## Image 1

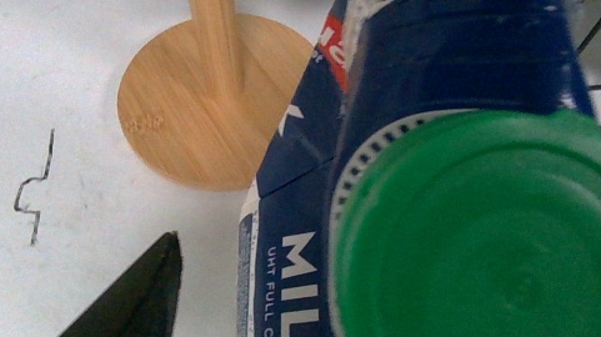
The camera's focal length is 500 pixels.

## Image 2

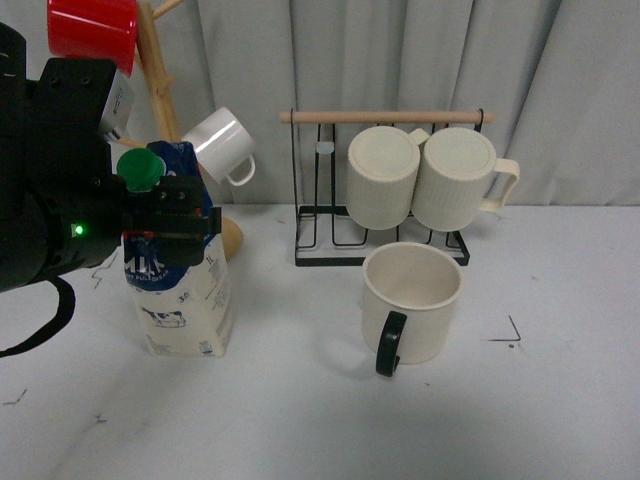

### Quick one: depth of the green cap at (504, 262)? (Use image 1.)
1.9 in.

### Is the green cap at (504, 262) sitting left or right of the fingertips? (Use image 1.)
Right.

